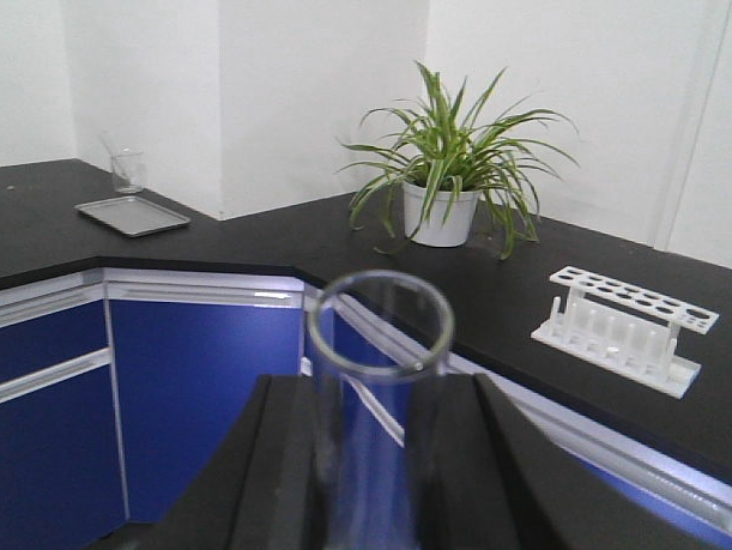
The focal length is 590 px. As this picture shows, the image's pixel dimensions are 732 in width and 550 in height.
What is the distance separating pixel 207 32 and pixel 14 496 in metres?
0.96

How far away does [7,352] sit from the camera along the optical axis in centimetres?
104.8

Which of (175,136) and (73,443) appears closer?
(73,443)

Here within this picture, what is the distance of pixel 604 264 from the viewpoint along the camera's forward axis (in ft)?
4.12

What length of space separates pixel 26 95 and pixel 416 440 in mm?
1805

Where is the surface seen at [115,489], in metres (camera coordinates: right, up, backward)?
(-0.543, -0.466, -1.320)

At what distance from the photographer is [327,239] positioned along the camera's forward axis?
1.26 metres

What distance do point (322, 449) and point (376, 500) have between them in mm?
12

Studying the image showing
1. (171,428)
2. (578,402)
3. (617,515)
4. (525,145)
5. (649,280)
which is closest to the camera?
(617,515)

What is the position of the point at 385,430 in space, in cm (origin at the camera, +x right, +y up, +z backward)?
(0.3, -2.4, -9.3)

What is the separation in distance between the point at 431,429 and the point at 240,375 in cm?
117.8

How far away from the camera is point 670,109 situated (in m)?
1.28

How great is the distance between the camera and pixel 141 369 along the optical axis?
1.22 meters

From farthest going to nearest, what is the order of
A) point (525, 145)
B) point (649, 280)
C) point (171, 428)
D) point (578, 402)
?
point (525, 145), point (171, 428), point (649, 280), point (578, 402)

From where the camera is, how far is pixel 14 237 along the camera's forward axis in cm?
112.7

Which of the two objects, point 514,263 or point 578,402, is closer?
point 578,402

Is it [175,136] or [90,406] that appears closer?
[90,406]

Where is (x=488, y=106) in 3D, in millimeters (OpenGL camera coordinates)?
(324, 447, -1561)

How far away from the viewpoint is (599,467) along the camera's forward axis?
80.1 cm

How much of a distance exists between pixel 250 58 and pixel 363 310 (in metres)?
1.24

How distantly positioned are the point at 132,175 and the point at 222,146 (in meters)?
0.34

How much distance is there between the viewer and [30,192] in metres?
1.39

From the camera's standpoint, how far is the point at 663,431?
0.73 meters
